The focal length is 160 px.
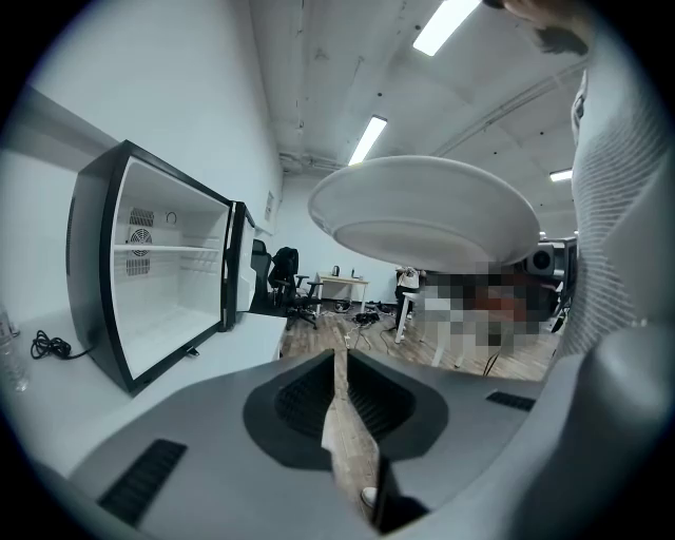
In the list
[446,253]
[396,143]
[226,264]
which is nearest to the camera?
[446,253]

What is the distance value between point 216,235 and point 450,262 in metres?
0.640

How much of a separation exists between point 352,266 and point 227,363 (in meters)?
3.463

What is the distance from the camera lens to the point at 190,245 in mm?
462

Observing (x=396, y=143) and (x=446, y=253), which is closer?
(x=446, y=253)

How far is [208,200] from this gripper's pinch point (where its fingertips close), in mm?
553

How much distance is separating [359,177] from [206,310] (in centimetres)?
68.8

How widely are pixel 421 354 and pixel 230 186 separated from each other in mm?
3069

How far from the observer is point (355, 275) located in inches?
148.30

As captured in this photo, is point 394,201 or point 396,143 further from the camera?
point 396,143

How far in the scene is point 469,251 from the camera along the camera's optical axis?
0.270 ft

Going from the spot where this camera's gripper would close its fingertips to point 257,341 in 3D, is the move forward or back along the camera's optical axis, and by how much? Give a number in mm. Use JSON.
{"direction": "forward", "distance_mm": 409}

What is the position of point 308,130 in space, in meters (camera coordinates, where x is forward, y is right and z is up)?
(2.164, -0.510, 2.369)

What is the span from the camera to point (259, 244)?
67.55 inches

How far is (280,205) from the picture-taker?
3510 millimetres

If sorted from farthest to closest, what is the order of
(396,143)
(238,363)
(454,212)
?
(396,143) → (238,363) → (454,212)

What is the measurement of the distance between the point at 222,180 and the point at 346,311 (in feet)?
9.800

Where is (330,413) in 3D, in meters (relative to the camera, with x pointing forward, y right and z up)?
(0.932, -0.059, -1.050)

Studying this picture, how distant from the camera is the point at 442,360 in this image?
5.639 feet

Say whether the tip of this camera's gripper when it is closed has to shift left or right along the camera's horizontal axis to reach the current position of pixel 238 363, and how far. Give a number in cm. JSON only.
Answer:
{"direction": "left", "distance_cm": 29.5}

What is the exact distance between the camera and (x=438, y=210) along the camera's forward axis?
0.067 metres

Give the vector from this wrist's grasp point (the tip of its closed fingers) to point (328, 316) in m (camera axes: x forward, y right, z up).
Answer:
(2.820, -0.200, -0.827)

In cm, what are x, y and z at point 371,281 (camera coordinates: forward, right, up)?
(382.1, 80.2, -26.4)

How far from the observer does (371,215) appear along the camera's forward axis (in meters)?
0.088

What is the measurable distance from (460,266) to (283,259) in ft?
6.994

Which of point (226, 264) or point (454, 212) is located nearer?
point (454, 212)

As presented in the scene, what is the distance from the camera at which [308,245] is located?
3.610 metres
